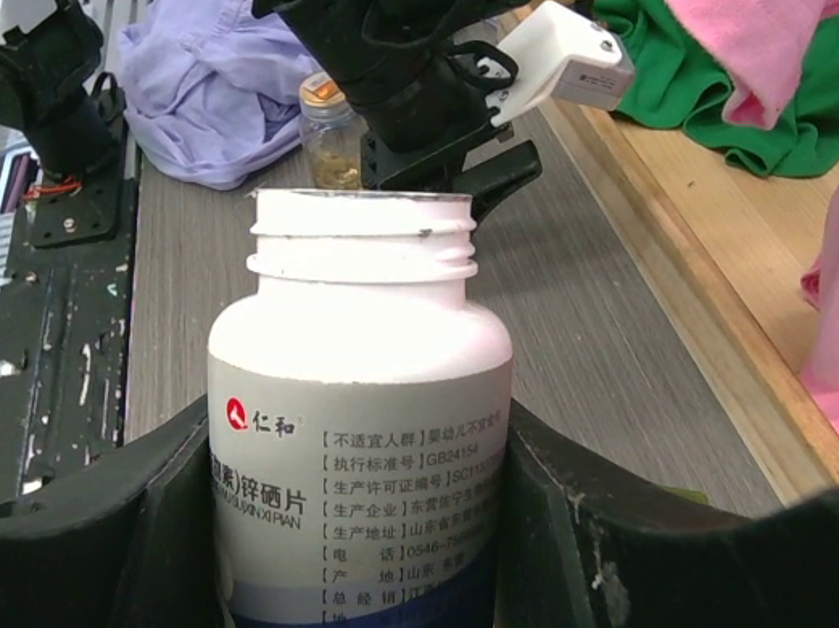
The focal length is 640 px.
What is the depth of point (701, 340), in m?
0.379
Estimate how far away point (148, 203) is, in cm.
53.1
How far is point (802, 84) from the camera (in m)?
0.459
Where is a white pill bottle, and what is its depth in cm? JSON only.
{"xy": [361, 382], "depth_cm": 8.5}
